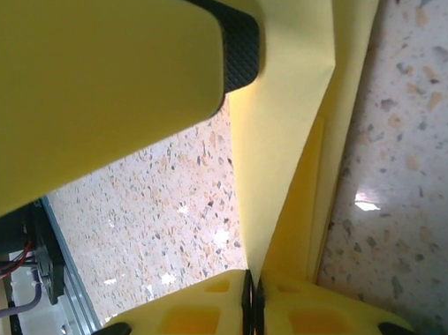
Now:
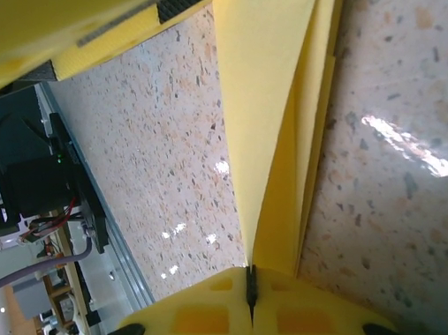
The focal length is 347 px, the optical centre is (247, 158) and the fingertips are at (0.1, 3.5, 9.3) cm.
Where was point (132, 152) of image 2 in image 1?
[111, 208]
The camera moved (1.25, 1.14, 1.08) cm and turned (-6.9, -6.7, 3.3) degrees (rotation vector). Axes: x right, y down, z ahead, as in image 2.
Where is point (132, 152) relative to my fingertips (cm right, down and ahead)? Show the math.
In image 1: (111, 208)
Lens distortion: small
With the camera's turn undone = (111, 208) rotated by (6.9, 6.7, -3.3) degrees = (159, 171)
Disparity in x = 159 - 132 = 27 px
Pixels from centre = 159 - 247 = -88 px
Depth = (focal length * move right - pixels from centre * move ahead) / disparity = (347 * 1.25 - (-88) * 1.08) / 27 = (433.75 - (-95.04)) / 27 = 528.79 / 27 = 19.6 cm
Right of the camera = (x - centre x) * depth / focal length = (132 - 247) * 19.6 / 347 = -6.5 cm
Down from the camera = (y - centre y) * depth / focal length = (152 - 158) * 19.6 / 347 = -0.3 cm
From the fingertips = (right, down, depth) - fingertips = (-6.5, -0.3, 19.6) - (0.1, 3.5, 9.3) = (-6.6, -3.8, 10.3) cm
Between the fingers? no
